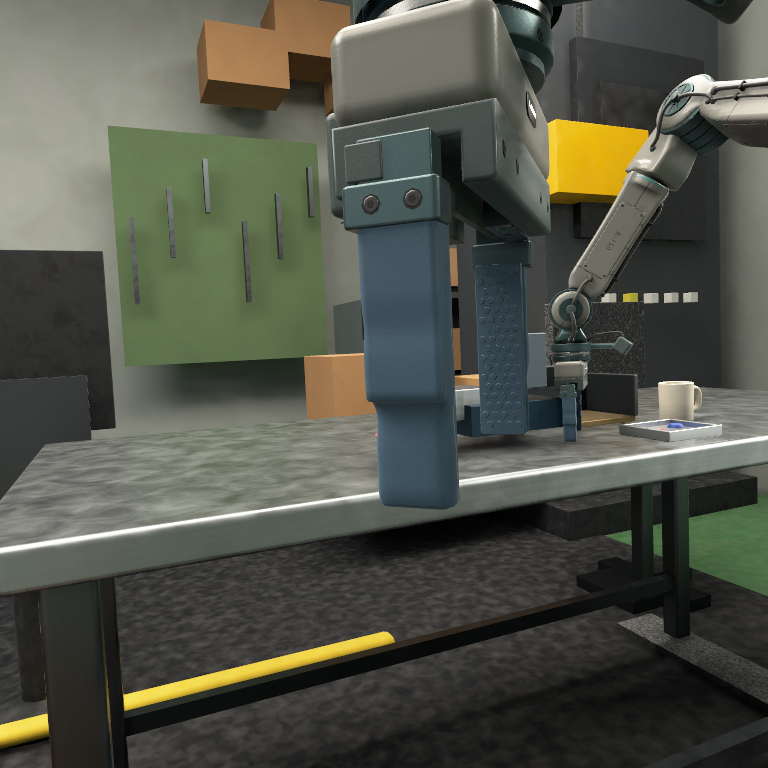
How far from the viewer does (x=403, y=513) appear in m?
0.76

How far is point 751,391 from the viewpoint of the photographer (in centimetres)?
171.3

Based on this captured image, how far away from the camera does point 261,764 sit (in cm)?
145.6

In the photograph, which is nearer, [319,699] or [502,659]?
[319,699]

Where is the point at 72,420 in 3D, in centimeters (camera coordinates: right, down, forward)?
(-80.8, 9.5, 161.2)

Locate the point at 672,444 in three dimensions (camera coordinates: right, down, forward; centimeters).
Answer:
(45.4, 9.5, 97.8)

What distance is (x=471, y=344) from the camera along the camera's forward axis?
3.71 metres

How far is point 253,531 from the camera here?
691mm

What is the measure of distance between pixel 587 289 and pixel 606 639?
1.39m

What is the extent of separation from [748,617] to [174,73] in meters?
4.75

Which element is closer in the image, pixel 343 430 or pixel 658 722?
pixel 343 430

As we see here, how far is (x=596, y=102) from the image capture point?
9.948 feet

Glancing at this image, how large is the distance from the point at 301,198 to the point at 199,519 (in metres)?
4.14

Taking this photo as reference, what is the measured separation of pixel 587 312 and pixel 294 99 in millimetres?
4481

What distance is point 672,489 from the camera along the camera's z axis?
6.204ft

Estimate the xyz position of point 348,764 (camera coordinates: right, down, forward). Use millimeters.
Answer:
(-82, 883, 1443)

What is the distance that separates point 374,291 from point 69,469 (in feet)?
3.26

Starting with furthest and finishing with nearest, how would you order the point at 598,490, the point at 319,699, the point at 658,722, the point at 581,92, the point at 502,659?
the point at 581,92 > the point at 502,659 > the point at 319,699 > the point at 658,722 > the point at 598,490

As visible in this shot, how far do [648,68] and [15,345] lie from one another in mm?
3148

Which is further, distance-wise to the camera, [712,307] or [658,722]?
[712,307]

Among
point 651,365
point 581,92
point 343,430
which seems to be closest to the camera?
point 343,430

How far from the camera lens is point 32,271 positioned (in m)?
1.61

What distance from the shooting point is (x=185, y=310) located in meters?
4.23
